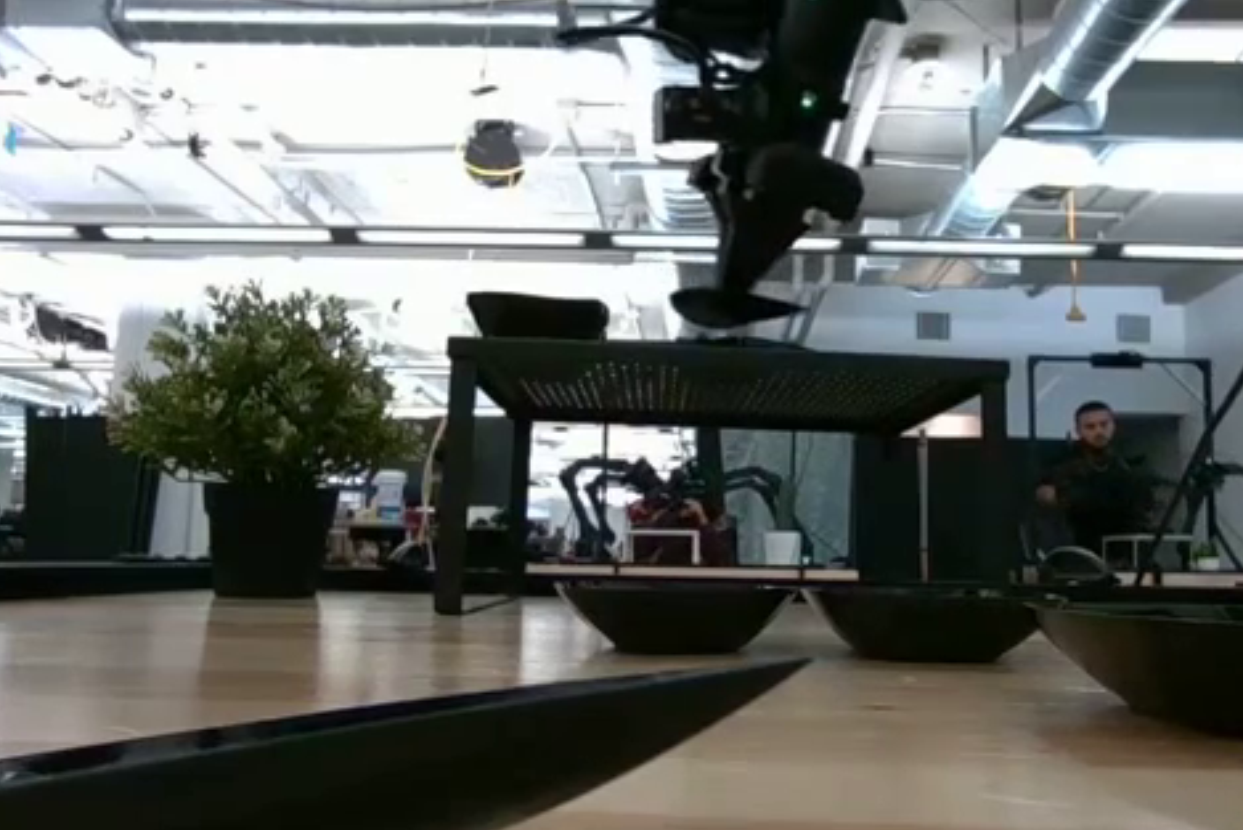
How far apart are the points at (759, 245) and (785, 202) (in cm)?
3.6
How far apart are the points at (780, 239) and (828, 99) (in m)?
0.087
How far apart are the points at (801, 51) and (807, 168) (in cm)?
9.8
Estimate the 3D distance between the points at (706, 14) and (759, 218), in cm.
13.1
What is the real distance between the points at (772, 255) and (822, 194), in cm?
8.5
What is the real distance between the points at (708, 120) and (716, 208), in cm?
7.4
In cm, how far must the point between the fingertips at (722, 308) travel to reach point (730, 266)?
3.1
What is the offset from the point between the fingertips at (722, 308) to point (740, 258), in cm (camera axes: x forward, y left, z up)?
-2.1, -1.2, 2.8
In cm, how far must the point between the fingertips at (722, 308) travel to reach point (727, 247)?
4.0
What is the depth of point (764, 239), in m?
0.556
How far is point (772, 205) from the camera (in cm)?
53.0
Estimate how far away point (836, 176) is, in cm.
47.5
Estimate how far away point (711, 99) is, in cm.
49.6
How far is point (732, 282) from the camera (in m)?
0.564
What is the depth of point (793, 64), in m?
0.519
